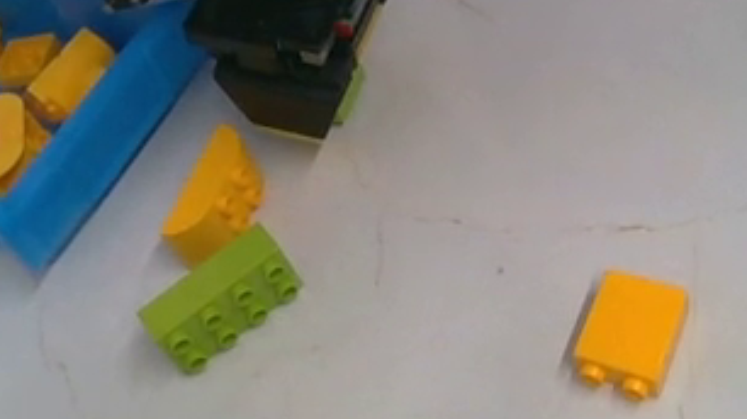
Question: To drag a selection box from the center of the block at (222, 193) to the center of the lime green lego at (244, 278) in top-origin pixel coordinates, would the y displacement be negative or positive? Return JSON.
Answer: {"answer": "positive"}

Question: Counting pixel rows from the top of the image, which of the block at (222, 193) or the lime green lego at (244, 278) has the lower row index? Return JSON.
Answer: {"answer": "the block"}

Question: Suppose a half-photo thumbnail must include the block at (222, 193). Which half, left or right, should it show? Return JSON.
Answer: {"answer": "left"}

